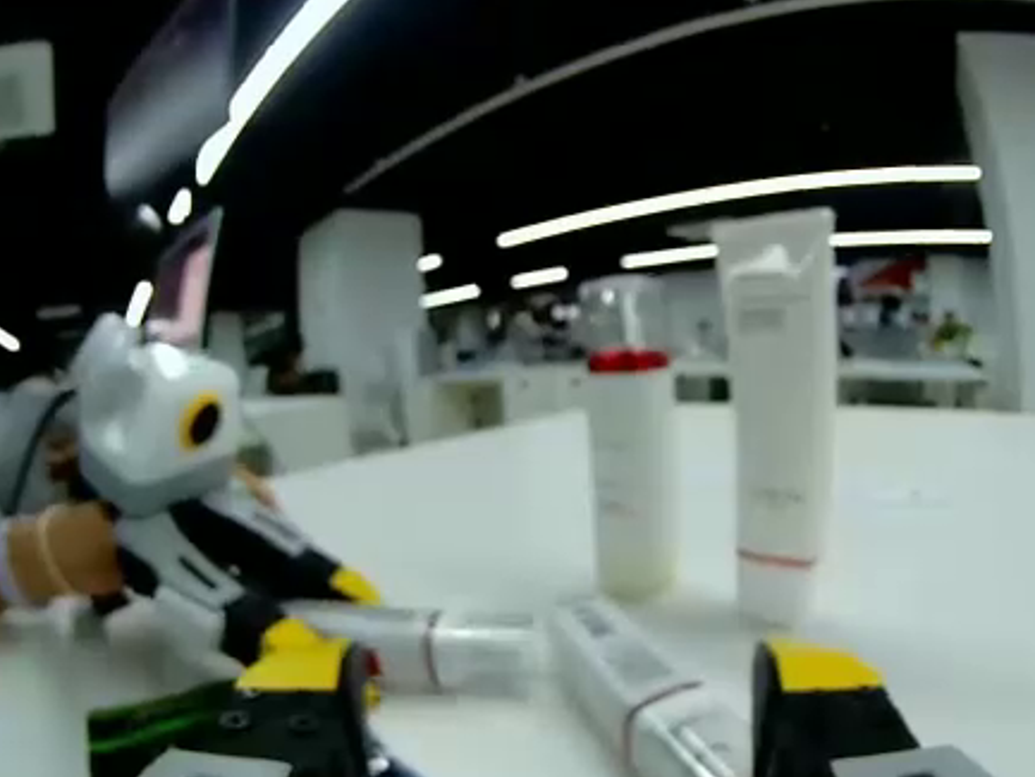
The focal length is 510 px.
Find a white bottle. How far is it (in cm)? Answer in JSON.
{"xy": [627, 378], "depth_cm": 24.1}
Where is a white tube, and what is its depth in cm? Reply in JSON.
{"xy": [775, 259], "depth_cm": 19.4}
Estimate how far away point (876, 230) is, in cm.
395.3
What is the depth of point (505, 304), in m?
5.332
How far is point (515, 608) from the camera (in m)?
0.257
